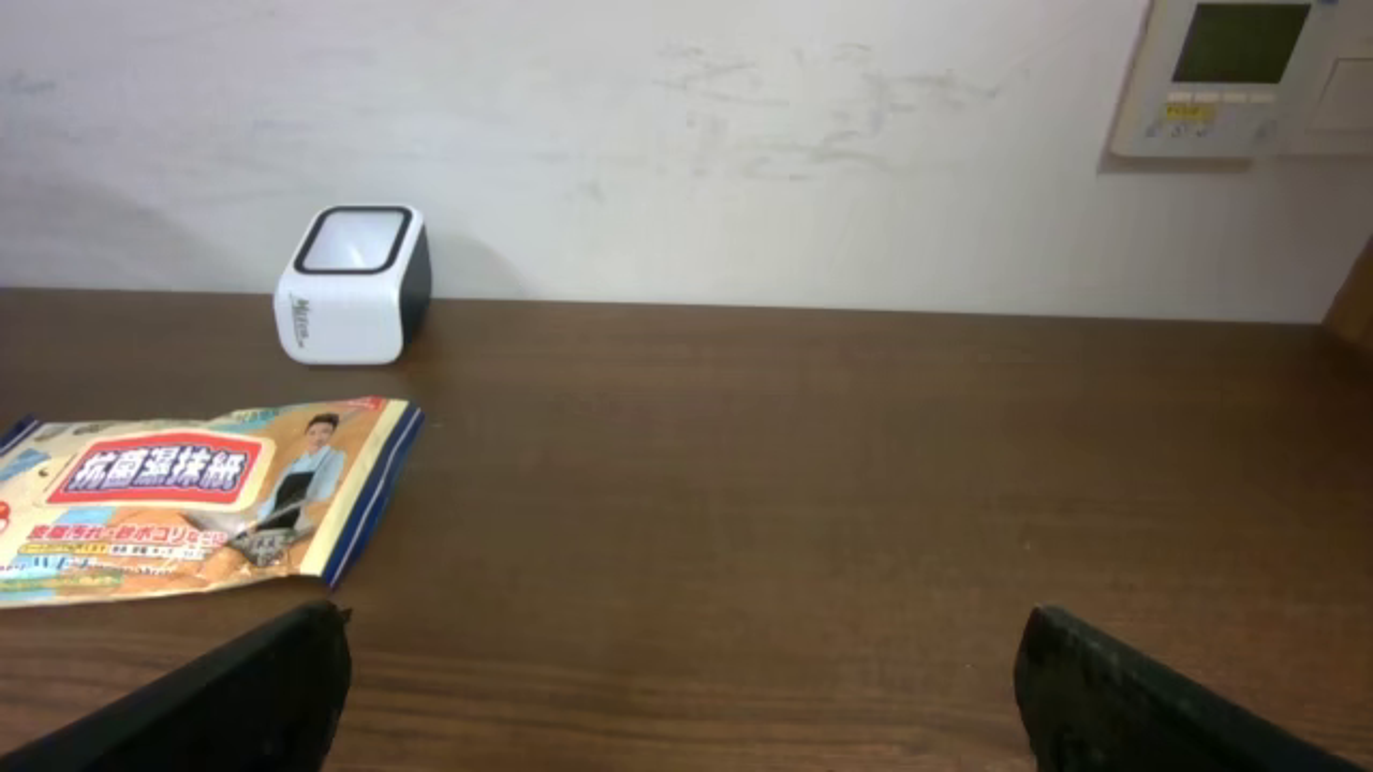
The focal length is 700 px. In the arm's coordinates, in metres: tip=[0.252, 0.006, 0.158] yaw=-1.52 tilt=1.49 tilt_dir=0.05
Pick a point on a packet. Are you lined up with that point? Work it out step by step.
Packet: pixel (155, 507)
Spot straight below the gripper: below the picture
Gap right in the picture ≈ -0.249 m
Gap up in the picture ≈ 0.189 m
Picture right, in the arm's axes = (cos(yaw), sin(yaw)) = (cos(-1.52), sin(-1.52)) = (0.051, -0.999)
Picture up, in the arm's axes = (-sin(yaw), cos(yaw)) = (0.999, 0.051)
Move = gap right × picture right + gap up × picture up = -0.249 × (0.051, -0.999) + 0.189 × (0.999, 0.051) = (0.176, 0.258) m
Target = tip + move = (0.252, 0.006) + (0.176, 0.258) = (0.428, 0.264) m
Length of the move = √(0.176² + 0.258²) = 0.312 m
Lined up (within 0.02 m)? 0.312 ≥ 0.02, so no
